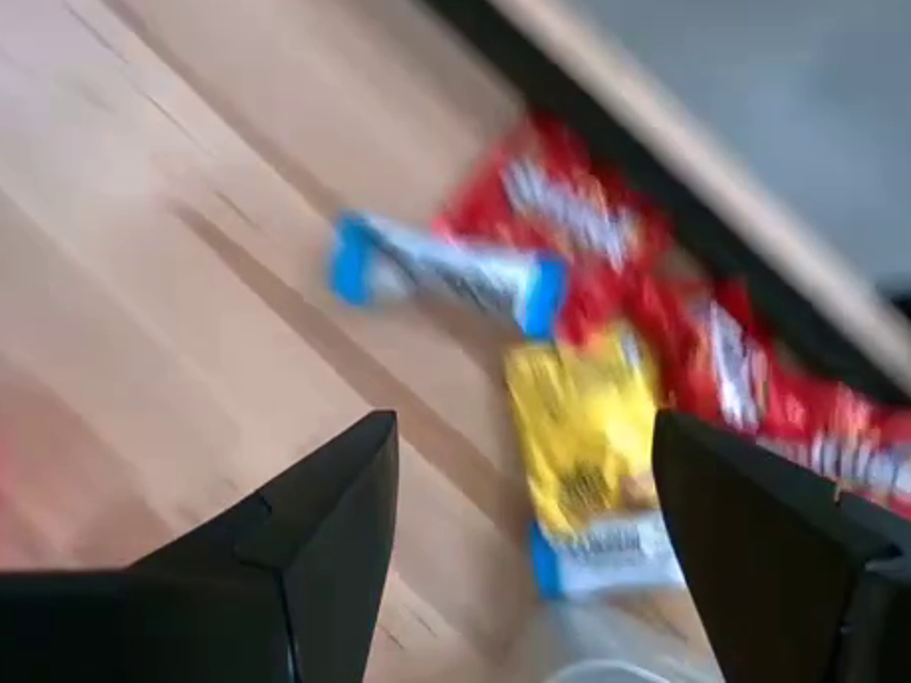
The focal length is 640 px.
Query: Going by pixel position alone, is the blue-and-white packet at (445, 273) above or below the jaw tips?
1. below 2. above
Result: 2
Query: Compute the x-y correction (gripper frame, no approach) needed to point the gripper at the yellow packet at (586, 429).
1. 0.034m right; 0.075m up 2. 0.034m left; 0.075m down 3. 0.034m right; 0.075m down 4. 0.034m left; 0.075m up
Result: 3
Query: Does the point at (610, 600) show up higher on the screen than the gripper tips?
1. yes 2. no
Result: 2
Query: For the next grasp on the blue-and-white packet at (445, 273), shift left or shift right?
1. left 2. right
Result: 1
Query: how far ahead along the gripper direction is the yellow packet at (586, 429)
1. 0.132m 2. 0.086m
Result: 1
